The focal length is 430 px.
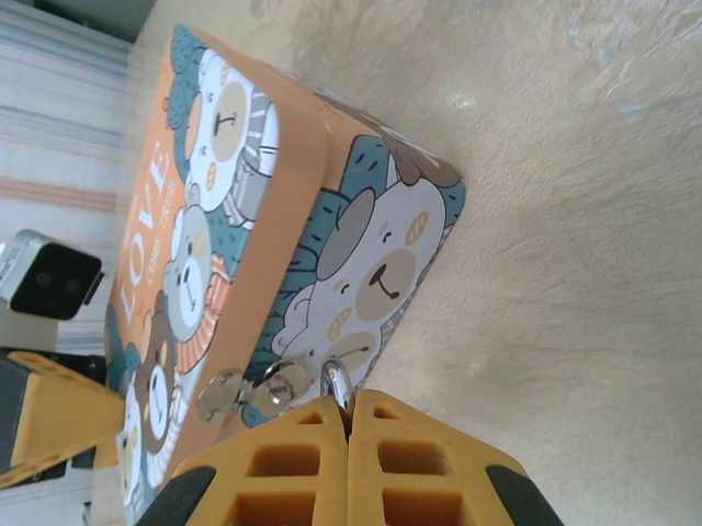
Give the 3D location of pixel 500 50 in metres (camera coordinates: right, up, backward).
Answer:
(0.049, 0.067, -0.137)

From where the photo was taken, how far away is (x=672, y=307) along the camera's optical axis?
0.096m

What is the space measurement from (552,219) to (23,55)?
0.810 meters

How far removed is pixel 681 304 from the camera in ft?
0.309

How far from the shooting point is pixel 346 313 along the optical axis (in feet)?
0.458

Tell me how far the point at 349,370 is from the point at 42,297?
18.7 cm

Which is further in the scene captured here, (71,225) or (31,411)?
(71,225)

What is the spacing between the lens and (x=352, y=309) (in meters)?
0.140

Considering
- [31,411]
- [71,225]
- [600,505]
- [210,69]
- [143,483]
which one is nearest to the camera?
[600,505]

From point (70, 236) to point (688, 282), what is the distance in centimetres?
77.7

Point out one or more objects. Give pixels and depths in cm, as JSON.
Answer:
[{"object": "silver latch", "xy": [247, 392], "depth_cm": 13.0}]

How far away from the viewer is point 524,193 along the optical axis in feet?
0.414

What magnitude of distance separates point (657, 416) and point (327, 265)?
3.39 inches

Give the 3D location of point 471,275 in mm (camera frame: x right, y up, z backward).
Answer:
(39, -5, -139)

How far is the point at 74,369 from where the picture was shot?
0.815 ft

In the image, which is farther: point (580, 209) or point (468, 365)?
point (468, 365)

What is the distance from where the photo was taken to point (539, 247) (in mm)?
121

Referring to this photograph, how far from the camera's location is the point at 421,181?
0.410ft
